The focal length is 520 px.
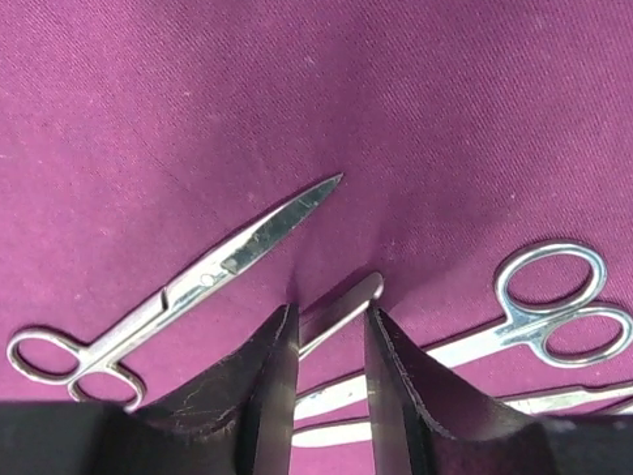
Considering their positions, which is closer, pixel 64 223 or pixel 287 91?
pixel 287 91

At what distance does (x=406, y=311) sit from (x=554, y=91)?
0.231ft

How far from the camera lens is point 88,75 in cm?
11.1

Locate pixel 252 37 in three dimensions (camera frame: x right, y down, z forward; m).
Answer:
(-0.012, -0.039, 0.102)

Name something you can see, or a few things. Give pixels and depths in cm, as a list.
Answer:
- tweezers [345, 306]: 14.5 cm

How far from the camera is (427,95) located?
10.6 centimetres

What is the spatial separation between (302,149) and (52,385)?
0.138 meters

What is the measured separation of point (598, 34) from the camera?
95mm

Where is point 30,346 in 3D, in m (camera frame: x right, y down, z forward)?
(-0.096, 0.037, 0.174)

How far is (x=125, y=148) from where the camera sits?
0.121m

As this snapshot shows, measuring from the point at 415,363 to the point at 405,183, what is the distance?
43mm

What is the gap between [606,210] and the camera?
119 mm

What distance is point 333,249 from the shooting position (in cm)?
13.5

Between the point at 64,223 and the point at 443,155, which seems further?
the point at 64,223

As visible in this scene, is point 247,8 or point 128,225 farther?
point 128,225

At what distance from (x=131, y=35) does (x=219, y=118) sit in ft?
0.076

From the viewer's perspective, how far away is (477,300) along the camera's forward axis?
5.57 inches

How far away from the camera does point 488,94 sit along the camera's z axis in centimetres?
10.5
